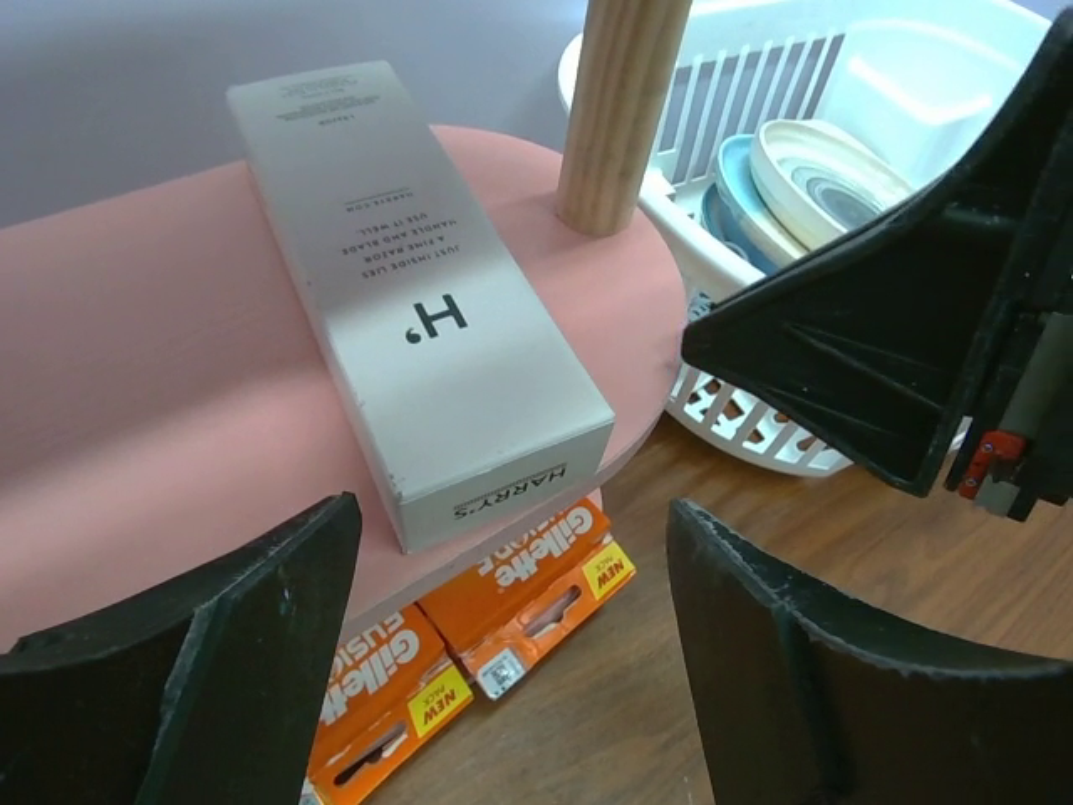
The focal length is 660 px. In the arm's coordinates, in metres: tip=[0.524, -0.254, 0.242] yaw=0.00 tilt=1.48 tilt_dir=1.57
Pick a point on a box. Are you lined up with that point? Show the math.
Box: pixel (478, 415)
Where the gripper would land if lowered vertically: (493, 699)
Error right in the picture ~ -0.009 m
Error up in the picture ~ 0.022 m
Picture right, in the arm's axes = (cos(yaw), sin(yaw)) = (cos(0.00), sin(0.00)) = (1.000, 0.000)
Picture up, in the arm's axes = (-sin(yaw), cos(yaw)) = (0.000, 1.000)
Move = error right * picture right + error up * picture up = -0.009 * (1.000, 0.000) + 0.022 * (0.000, 1.000) = (-0.009, 0.022) m
New position = tip + move = (0.524, -0.254) + (-0.009, 0.022) = (0.515, -0.232) m
Length of the move = sqrt((-0.009)**2 + 0.022**2) = 0.024 m
Lined up (within 0.02 m)? 0.024 >= 0.02, so no
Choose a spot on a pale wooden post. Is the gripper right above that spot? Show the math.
Pale wooden post: pixel (631, 41)
Where the gripper would land if lowered vertically: (493, 699)
Error right in the picture ~ 0.028 m
Error up in the picture ~ 0.126 m
Picture right, in the arm's axes = (cos(yaw), sin(yaw)) = (cos(0.00), sin(0.00)) = (1.000, 0.000)
Picture up, in the arm's axes = (-sin(yaw), cos(yaw)) = (0.000, 1.000)
Move = error right * picture right + error up * picture up = 0.028 * (1.000, 0.000) + 0.126 * (0.000, 1.000) = (0.028, 0.126) m
New position = tip + move = (0.524, -0.254) + (0.028, 0.126) = (0.552, -0.128) m
Length of the move = sqrt(0.028**2 + 0.126**2) = 0.129 m
Lined up (within 0.02 m)? 0.129 >= 0.02, so no
